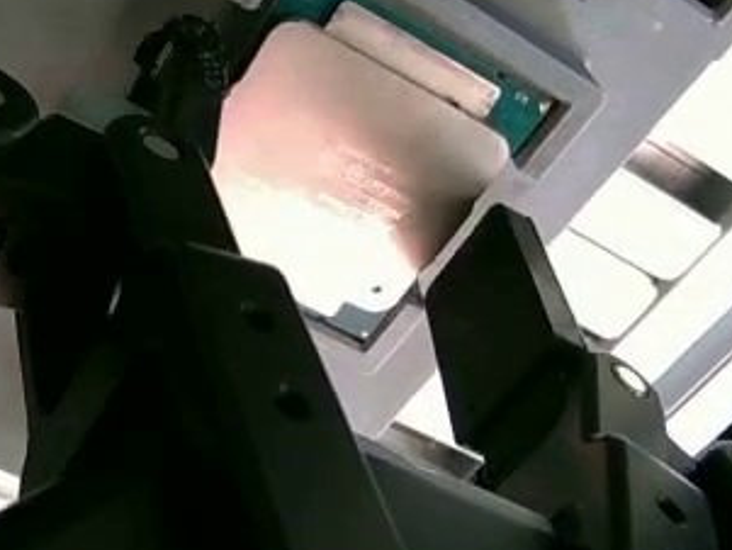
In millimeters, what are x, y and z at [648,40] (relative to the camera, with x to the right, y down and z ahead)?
(45, -38, 157)

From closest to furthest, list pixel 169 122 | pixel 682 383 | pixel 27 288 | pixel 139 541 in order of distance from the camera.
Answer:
pixel 139 541, pixel 27 288, pixel 169 122, pixel 682 383

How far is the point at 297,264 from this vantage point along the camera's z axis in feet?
0.53

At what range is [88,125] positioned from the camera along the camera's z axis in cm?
11.6

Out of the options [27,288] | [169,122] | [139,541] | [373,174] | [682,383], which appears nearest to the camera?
[139,541]

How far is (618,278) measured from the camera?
19.3cm

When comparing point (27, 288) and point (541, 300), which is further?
point (541, 300)

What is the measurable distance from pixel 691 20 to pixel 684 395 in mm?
103

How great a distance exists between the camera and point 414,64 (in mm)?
142

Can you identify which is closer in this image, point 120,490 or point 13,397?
point 120,490

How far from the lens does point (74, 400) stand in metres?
0.10

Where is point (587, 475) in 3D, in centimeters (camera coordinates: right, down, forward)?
(2.3, 2.1, 10.4)

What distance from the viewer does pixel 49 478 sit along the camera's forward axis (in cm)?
9.6

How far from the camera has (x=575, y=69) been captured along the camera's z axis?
0.483 feet

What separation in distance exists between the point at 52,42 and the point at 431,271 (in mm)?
73

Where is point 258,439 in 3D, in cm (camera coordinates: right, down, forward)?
(-0.9, 1.3, 7.6)

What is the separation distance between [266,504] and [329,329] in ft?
0.33

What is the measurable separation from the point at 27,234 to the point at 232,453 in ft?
0.15

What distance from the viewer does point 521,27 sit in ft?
0.50

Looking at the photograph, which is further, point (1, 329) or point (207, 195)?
point (1, 329)

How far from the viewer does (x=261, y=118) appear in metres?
0.14

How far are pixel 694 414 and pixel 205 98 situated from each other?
135mm

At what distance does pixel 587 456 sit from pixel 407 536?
0.03 metres
